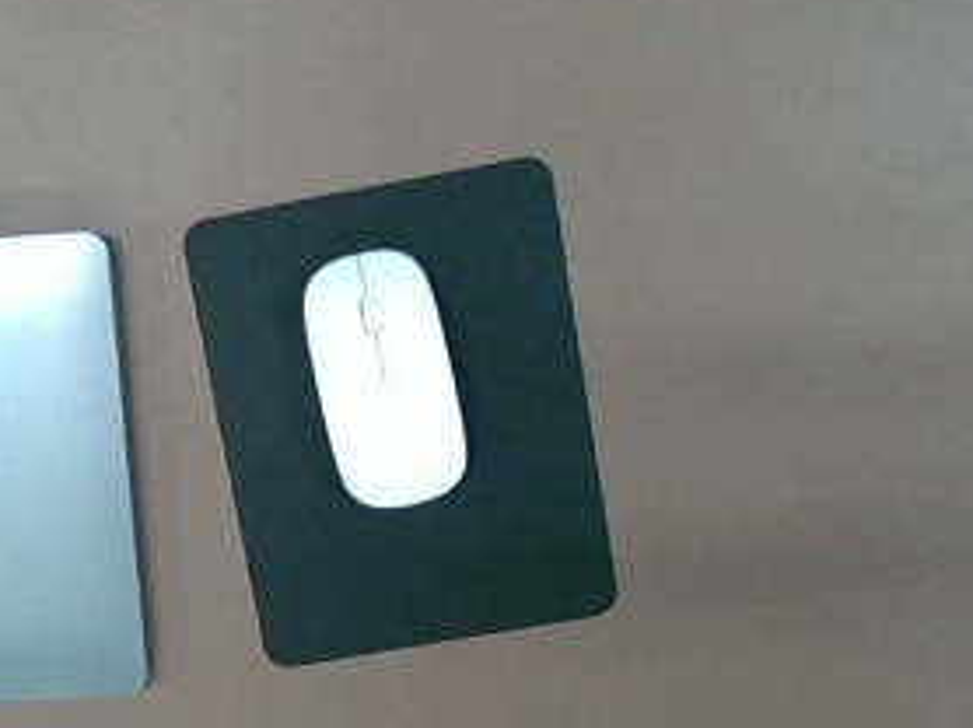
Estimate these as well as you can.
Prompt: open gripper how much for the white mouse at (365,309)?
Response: 57 mm

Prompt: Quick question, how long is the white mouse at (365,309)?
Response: 112 mm

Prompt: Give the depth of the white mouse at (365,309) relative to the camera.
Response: 582 mm

